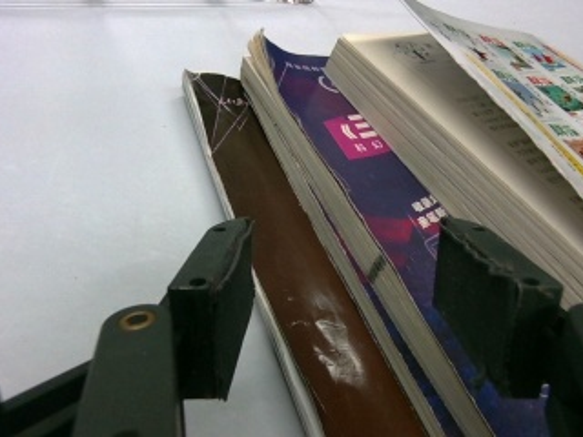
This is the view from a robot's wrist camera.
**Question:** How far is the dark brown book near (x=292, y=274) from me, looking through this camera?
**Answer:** 13.9cm.

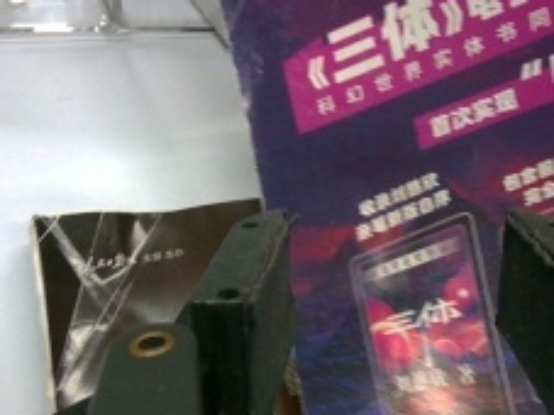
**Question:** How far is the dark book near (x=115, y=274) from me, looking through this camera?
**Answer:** 18.3cm.

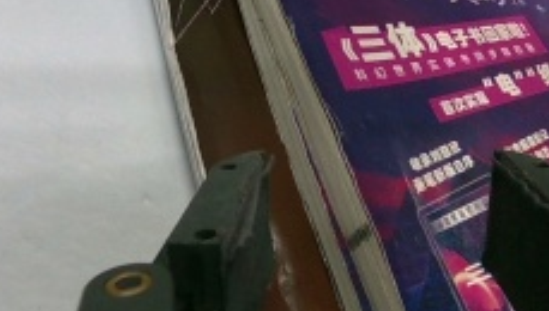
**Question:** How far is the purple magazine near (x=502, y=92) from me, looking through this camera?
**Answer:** 20.3cm.

